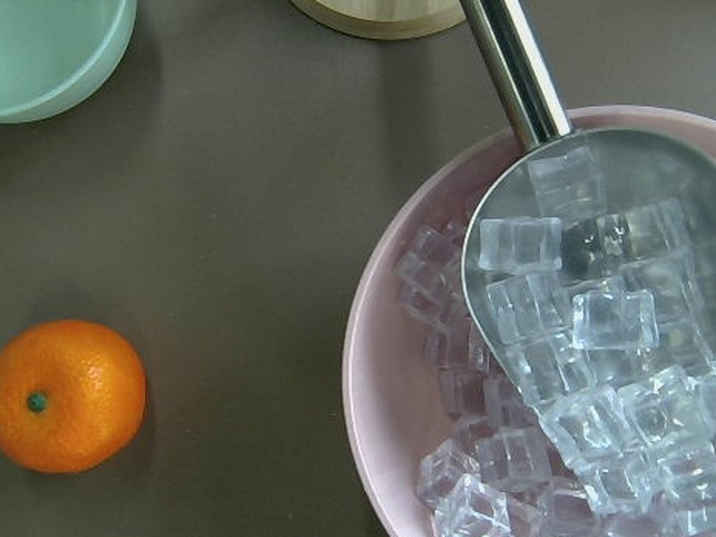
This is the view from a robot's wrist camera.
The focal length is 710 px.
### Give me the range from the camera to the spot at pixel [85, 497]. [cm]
35.7cm

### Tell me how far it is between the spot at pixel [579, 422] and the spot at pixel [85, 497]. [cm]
24.6cm

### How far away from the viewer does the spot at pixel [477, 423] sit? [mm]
317mm

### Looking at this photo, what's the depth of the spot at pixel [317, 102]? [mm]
376mm

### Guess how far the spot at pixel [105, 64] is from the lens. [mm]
339mm

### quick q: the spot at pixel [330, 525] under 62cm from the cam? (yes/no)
Yes

